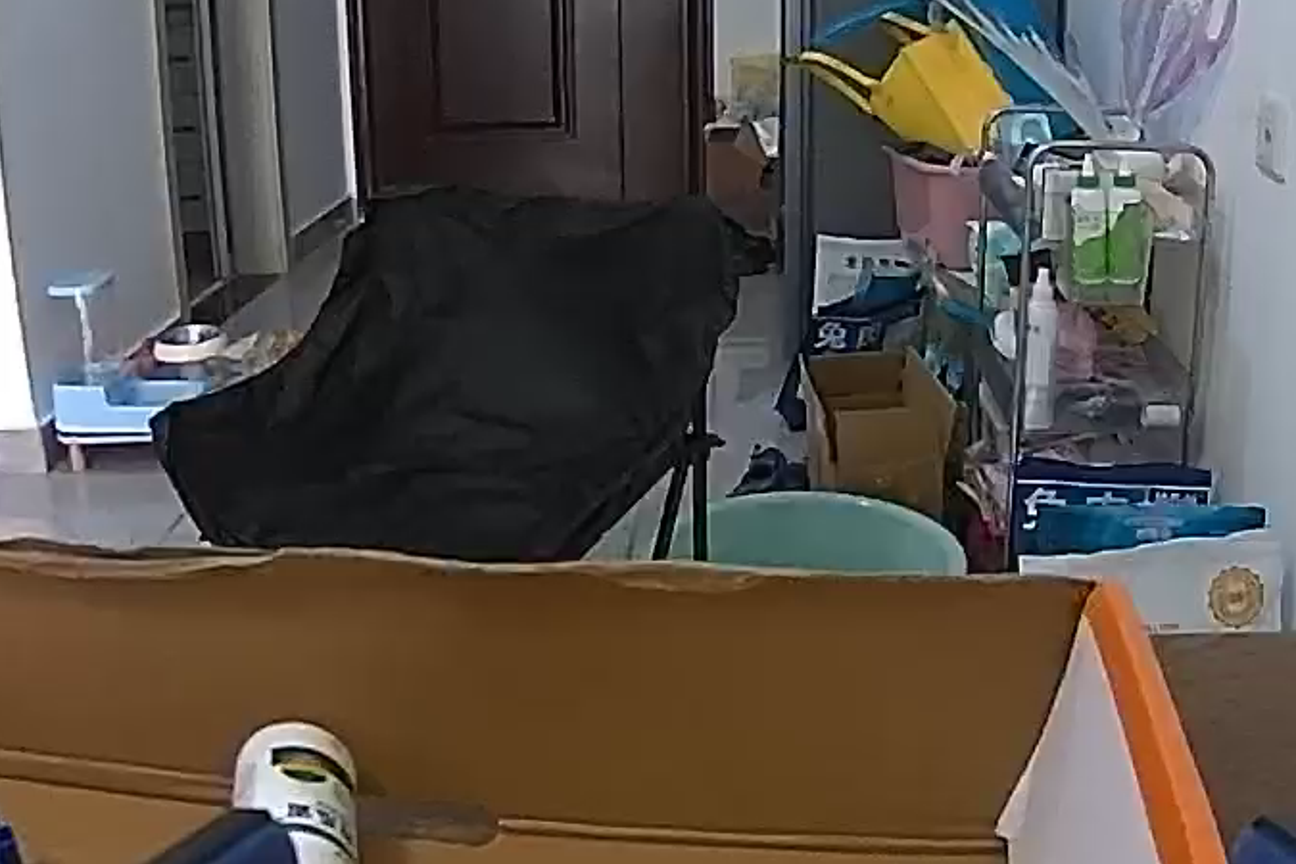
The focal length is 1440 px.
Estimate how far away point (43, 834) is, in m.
0.309
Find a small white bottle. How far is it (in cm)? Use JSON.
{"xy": [288, 768], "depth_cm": 29.1}
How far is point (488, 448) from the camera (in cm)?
149.2
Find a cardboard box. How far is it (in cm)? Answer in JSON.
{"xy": [876, 406], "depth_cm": 221.0}
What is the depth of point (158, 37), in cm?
301.7
